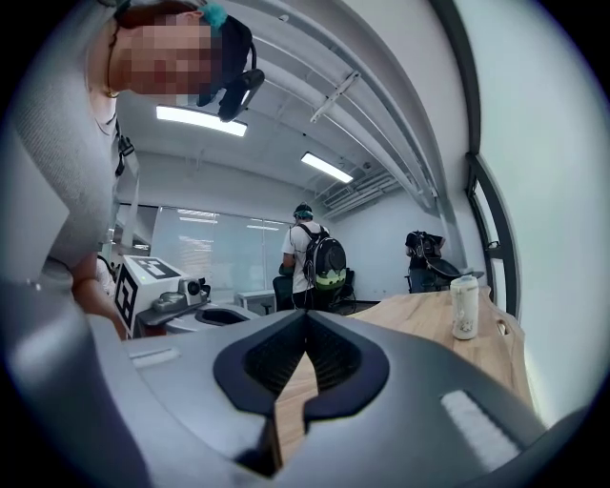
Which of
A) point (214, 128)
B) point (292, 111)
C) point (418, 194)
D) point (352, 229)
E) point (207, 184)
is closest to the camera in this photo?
point (214, 128)

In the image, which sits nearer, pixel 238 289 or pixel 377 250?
pixel 238 289

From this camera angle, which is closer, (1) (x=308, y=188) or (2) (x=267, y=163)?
(2) (x=267, y=163)

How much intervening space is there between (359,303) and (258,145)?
14.599 feet

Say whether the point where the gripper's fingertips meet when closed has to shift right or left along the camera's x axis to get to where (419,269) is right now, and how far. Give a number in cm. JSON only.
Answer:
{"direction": "right", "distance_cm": 149.9}

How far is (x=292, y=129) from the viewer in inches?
84.97

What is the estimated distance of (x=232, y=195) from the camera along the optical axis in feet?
9.47

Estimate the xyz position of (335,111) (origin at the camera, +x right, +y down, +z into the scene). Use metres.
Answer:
(0.178, -0.854, 0.759)

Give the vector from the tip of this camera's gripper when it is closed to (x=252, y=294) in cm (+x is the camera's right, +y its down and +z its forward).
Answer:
(-99.0, 91.2, 223.3)

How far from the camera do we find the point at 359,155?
2703 mm

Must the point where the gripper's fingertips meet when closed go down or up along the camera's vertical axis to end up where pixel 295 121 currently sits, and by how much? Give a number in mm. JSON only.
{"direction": "up", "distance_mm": 1952}

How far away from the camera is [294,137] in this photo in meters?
2.34

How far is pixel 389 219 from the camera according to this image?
324.1 cm

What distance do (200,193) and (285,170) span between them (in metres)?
1.95

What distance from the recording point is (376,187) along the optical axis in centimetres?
309.9

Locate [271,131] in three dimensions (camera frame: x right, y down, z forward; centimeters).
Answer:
(-66.6, -191.7, 214.3)

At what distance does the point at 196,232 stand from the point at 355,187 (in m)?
3.77

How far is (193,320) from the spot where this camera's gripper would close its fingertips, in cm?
12.1

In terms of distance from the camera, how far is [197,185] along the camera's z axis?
8.070 ft

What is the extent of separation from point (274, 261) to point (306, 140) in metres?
2.62

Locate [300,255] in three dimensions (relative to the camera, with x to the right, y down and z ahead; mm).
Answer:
(-74, 143, 1282)

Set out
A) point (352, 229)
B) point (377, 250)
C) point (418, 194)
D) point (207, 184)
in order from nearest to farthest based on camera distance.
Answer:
point (418, 194), point (207, 184), point (377, 250), point (352, 229)

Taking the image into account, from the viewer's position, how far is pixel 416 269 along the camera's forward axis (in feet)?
5.59

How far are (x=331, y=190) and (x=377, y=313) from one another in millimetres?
3728

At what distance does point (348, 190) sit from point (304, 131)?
72.33 inches

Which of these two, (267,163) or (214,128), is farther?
(267,163)

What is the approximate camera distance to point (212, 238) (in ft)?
8.31
